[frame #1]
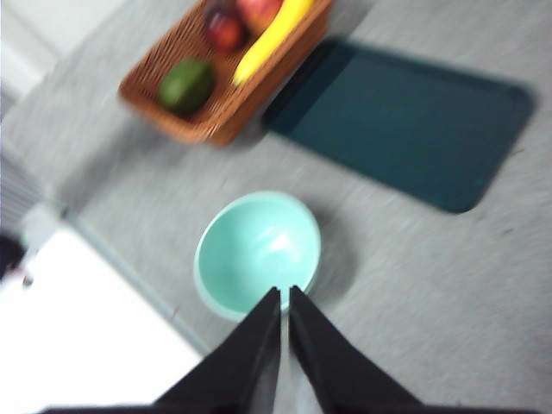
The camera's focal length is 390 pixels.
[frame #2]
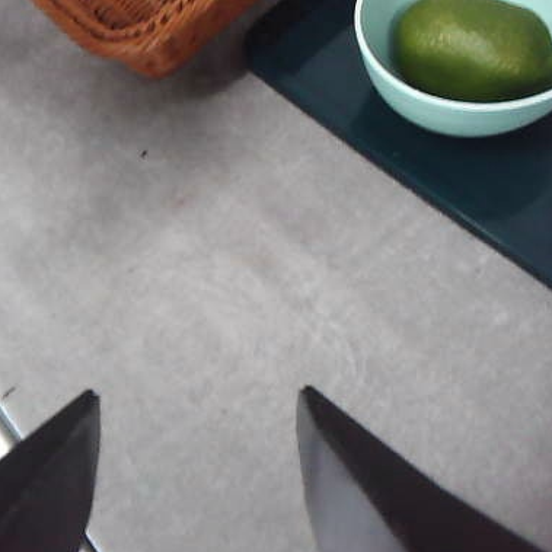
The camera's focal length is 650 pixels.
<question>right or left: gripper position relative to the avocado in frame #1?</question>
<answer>right</answer>
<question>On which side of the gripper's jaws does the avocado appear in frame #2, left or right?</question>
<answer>right</answer>
